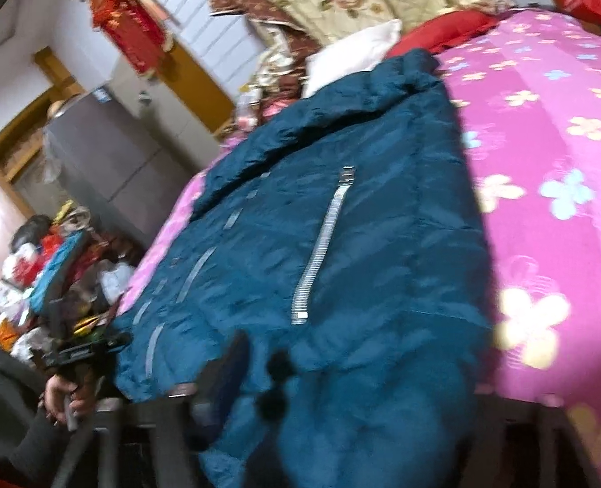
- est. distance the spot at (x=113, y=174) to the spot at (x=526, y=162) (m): 1.749
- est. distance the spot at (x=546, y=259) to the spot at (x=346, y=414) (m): 0.115
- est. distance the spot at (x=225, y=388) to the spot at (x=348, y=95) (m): 0.354
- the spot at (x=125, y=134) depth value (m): 1.375
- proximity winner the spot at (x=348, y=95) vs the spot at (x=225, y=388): spot at (x=225, y=388)
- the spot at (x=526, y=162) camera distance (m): 0.133
